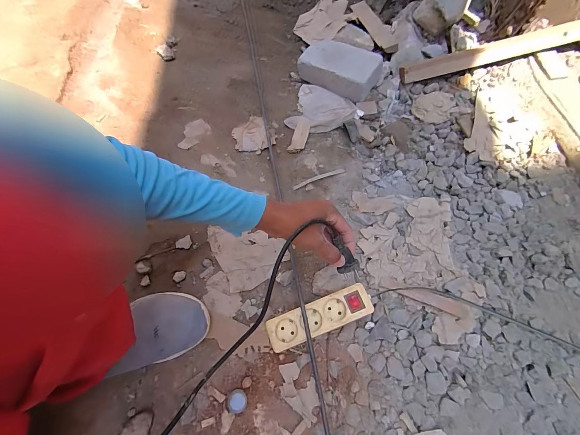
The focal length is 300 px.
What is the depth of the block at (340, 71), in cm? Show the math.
Edge pixels: (303, 51), (376, 83)
Real span ≈ 21.8 cm
Span in pixels = sqrt((376 - 303)^2 + (83 - 51)^2) = 80 px
Depth = focal length * real span / span in pixels = 300 * 21.8 / 80 = 81.8 cm
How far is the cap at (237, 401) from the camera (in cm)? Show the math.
Edge pixels: (237, 389), (237, 414)
Real span ≈ 4.0 cm
Span in pixels = 414 - 389 = 25 px
Depth = focal length * real span / span in pixels = 300 * 4.0 / 25 = 48.0 cm
